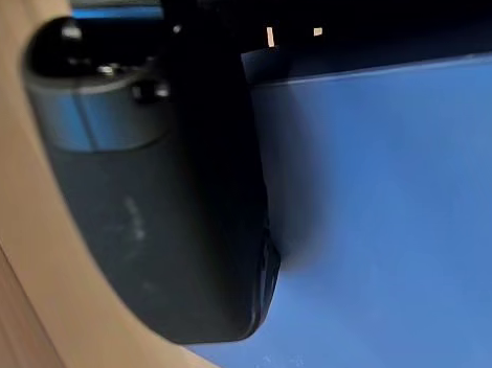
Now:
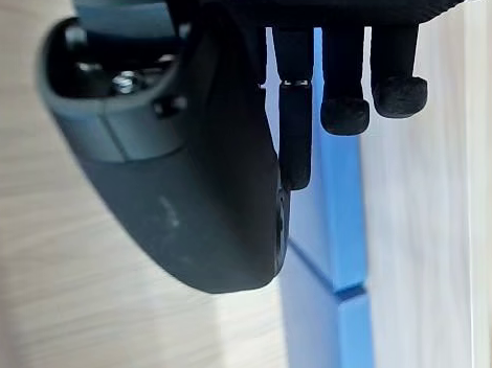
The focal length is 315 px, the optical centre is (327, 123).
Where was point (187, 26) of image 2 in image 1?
on the gripper
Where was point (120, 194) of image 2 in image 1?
on the gripper
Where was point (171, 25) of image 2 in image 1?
on the gripper
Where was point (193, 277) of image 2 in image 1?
on the gripper
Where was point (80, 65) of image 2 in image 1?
on the gripper
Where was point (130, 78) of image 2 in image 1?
on the gripper
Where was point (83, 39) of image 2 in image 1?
on the gripper
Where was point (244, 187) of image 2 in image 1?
on the gripper
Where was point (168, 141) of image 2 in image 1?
on the gripper
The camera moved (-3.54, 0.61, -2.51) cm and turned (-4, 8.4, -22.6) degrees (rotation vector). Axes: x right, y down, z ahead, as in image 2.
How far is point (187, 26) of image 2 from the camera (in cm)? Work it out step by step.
Same point in image 1: it moves with the camera, so can't triangulate
Depth by eye ≈ 4.7 cm
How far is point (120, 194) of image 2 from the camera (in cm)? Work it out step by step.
Same point in image 1: it moves with the camera, so can't triangulate
Depth by eye ≈ 4.8 cm
